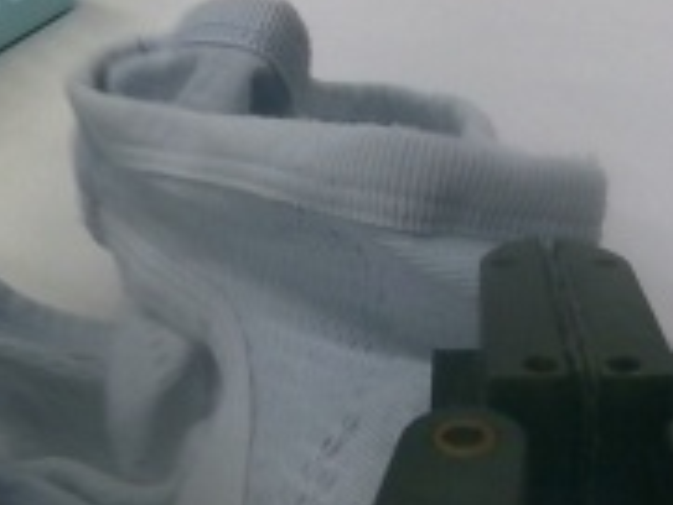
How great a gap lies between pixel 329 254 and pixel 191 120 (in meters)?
0.04

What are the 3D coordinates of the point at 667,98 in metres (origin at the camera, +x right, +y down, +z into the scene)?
(0.128, -0.060, 0.298)

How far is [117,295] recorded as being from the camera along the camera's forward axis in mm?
277

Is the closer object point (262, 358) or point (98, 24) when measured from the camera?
point (262, 358)

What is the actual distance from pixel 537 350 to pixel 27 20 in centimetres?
38.7

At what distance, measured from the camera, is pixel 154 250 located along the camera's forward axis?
191 mm

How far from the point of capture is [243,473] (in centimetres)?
16.6

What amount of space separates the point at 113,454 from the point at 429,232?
0.339ft

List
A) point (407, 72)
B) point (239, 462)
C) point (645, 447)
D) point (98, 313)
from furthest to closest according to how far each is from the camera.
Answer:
point (407, 72), point (98, 313), point (239, 462), point (645, 447)

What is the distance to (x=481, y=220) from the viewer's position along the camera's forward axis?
0.15 meters

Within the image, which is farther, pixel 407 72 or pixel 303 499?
pixel 407 72

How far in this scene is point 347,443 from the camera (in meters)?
0.15

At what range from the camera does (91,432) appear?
0.672 feet

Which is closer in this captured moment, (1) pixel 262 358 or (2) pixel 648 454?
(2) pixel 648 454

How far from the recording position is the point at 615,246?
0.820ft

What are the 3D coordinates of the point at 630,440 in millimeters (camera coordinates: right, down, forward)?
(29, 19, 77)

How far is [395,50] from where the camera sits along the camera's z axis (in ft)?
1.16

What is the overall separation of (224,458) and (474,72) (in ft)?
0.70

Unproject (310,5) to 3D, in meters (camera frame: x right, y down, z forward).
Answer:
(-0.011, -0.118, 0.395)

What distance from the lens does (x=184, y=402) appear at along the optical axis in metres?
0.19

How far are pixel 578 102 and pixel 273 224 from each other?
185mm

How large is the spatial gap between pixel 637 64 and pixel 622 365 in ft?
0.88

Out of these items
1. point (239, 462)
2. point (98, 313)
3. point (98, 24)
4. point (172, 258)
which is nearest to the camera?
point (239, 462)
